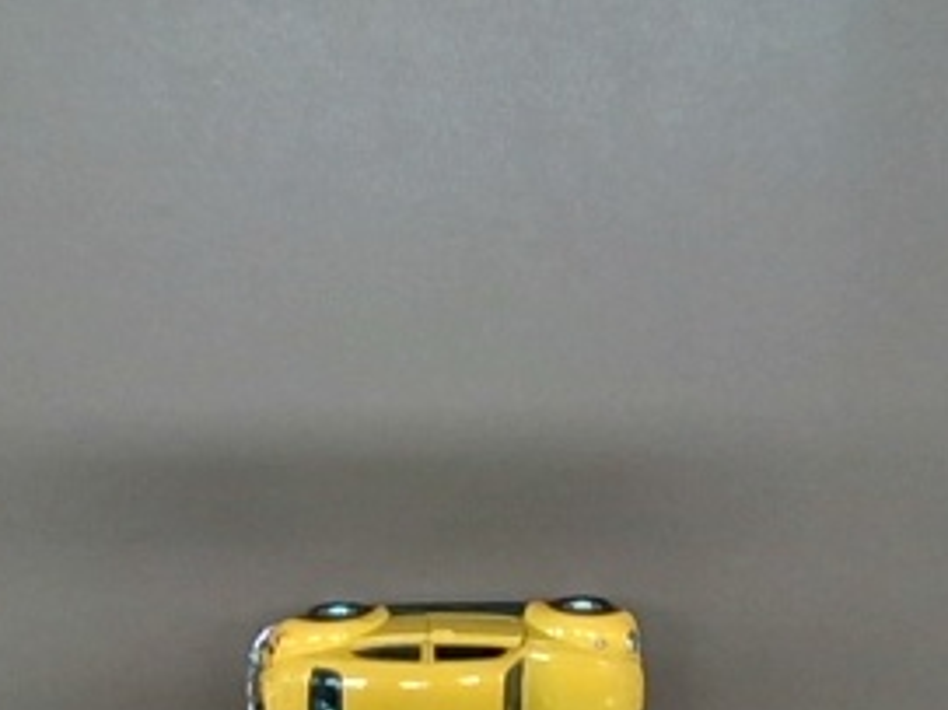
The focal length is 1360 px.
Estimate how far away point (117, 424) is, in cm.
37.8
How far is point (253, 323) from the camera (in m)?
0.37
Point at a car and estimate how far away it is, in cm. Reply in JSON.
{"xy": [439, 694], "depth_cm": 35.5}
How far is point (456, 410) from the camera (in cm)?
37.7
